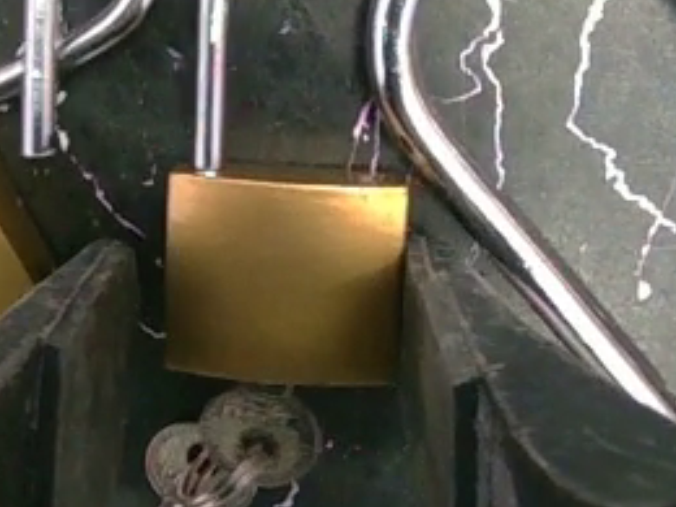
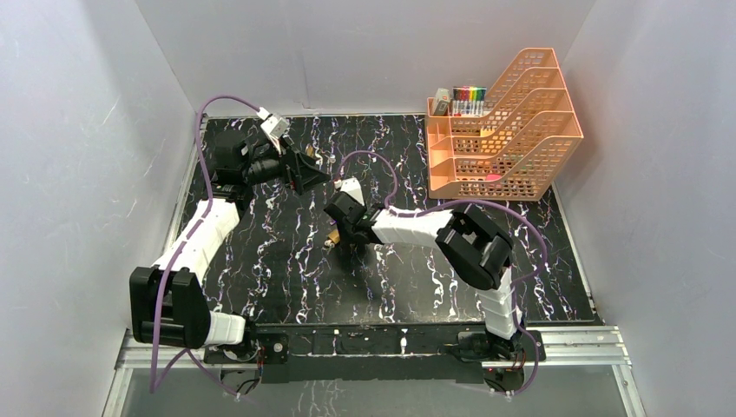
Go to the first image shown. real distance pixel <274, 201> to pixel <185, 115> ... 18 mm
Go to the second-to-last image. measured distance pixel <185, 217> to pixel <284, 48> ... 25 mm
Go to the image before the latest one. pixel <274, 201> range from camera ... 141 mm
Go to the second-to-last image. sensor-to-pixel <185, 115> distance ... 147 mm
